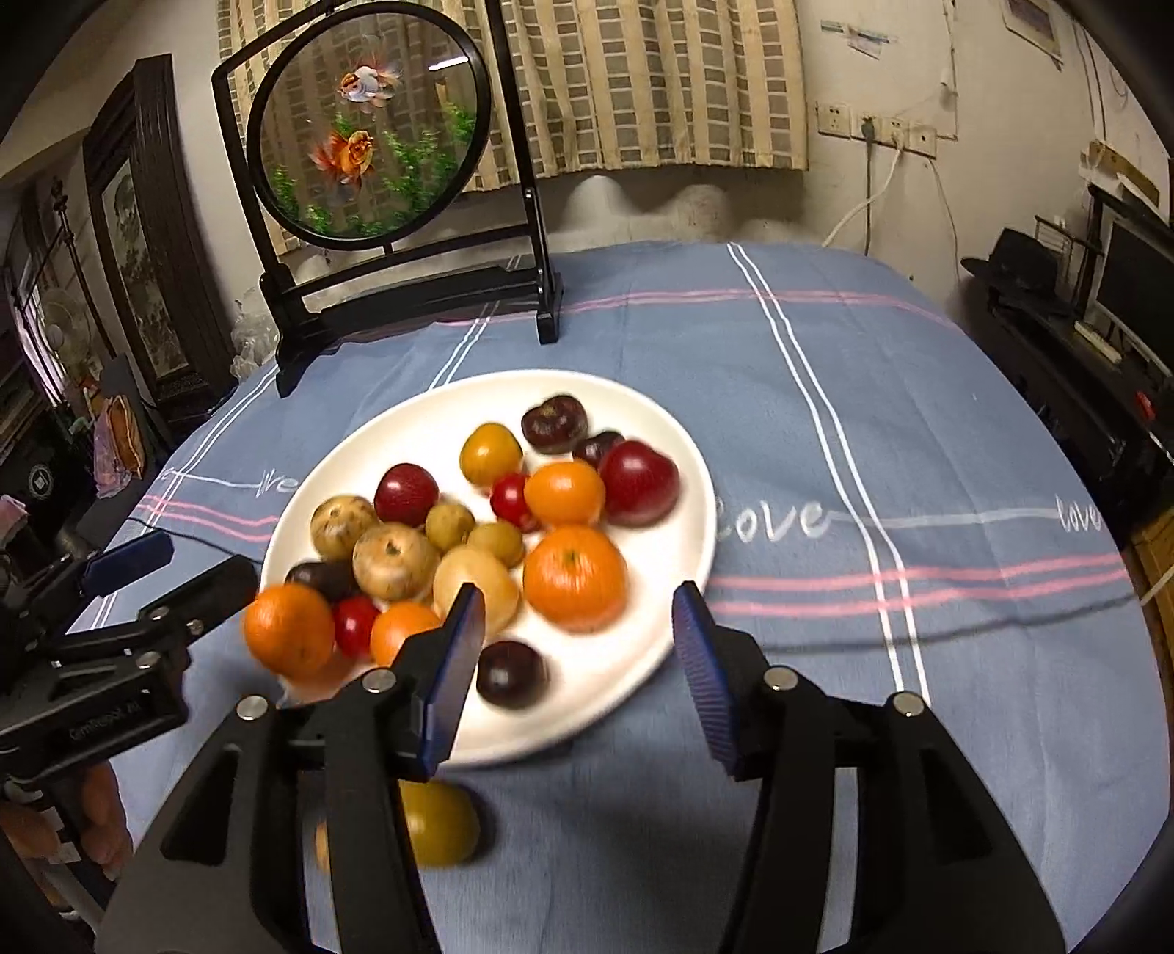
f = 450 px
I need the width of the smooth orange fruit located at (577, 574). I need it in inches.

1.7 in

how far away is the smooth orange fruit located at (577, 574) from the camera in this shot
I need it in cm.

17.8 cm

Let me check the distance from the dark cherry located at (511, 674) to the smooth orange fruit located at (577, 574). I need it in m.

0.048 m

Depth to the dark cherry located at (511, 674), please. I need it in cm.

16.2 cm

